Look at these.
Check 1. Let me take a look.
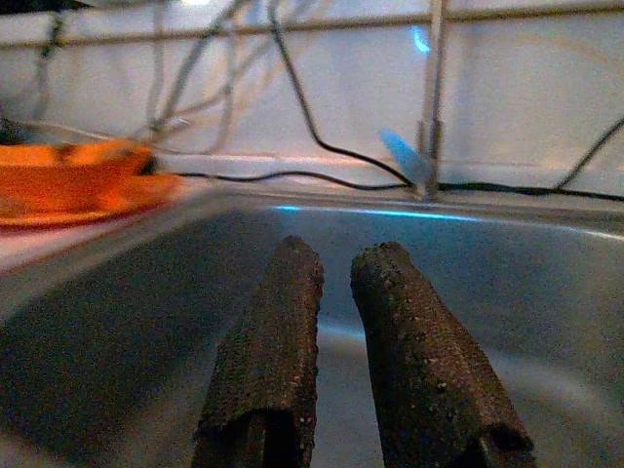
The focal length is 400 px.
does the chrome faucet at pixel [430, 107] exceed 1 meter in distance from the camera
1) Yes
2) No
2) No
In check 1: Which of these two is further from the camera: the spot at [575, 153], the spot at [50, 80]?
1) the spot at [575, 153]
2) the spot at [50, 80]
2) the spot at [50, 80]
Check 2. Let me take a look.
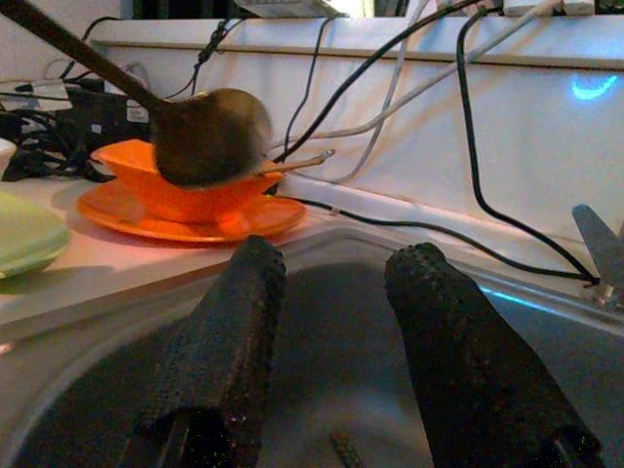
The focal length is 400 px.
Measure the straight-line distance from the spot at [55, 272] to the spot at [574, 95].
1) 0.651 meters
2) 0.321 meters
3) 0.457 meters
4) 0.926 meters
3) 0.457 meters
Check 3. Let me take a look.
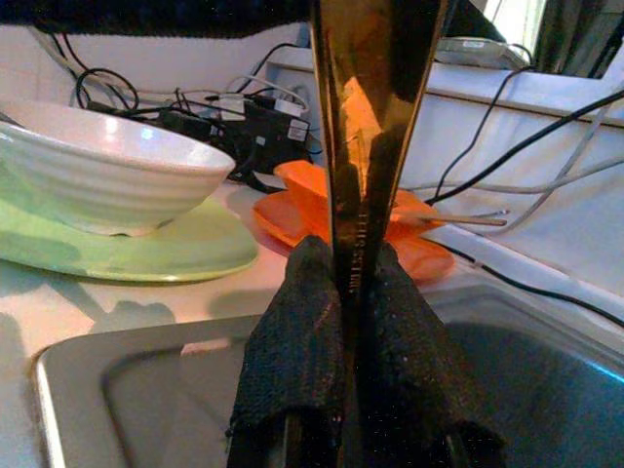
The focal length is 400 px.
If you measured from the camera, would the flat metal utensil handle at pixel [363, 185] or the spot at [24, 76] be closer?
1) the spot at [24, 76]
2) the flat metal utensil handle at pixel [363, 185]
2) the flat metal utensil handle at pixel [363, 185]
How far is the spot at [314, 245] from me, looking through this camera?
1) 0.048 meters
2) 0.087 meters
2) 0.087 meters
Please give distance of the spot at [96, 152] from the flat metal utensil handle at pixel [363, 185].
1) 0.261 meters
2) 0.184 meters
2) 0.184 meters
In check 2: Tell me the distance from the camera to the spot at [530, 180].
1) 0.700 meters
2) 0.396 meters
2) 0.396 meters
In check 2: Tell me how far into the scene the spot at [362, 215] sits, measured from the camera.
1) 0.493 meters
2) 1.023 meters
1) 0.493 meters
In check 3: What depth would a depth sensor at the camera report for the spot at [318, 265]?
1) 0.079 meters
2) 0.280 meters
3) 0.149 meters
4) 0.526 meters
1) 0.079 meters
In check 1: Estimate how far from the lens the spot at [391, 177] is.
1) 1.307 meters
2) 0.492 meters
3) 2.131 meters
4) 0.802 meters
2) 0.492 meters
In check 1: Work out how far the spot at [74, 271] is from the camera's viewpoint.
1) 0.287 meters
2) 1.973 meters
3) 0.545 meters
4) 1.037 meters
1) 0.287 meters
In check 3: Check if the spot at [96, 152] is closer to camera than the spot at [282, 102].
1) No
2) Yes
2) Yes
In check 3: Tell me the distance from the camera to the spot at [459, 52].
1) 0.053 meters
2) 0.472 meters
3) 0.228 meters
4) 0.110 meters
2) 0.472 meters
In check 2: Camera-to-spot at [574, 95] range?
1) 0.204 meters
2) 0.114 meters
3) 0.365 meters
3) 0.365 meters
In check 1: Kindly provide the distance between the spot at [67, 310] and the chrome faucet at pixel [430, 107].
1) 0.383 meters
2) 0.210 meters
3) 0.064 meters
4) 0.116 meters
1) 0.383 meters
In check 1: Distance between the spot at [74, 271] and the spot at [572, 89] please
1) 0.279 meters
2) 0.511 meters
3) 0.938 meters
2) 0.511 meters
